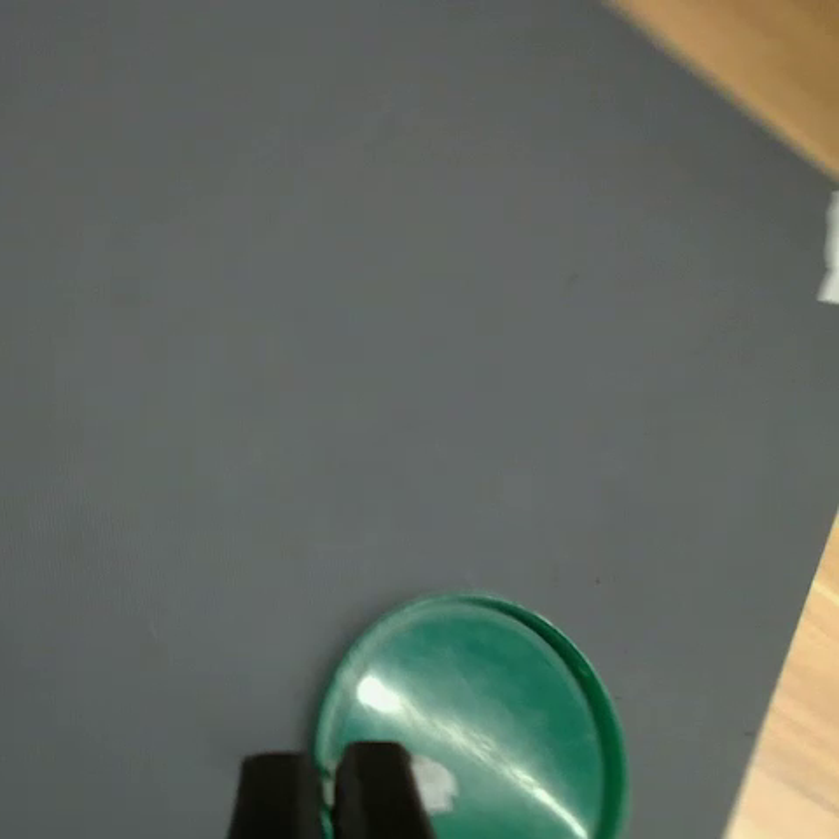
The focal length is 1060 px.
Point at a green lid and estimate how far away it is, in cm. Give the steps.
Location: (499, 708)
Endpoints: (318, 716), (616, 716)
Apparent size = 616 − 318 = 298 px
Actual size ≈ 8.6 cm
Distance = focal length × actual size ÷ apparent size = 1060 × 8.6 ÷ 298 = 30.6 cm
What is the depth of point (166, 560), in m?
0.283
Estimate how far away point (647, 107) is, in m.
0.368
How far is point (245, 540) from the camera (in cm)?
29.0
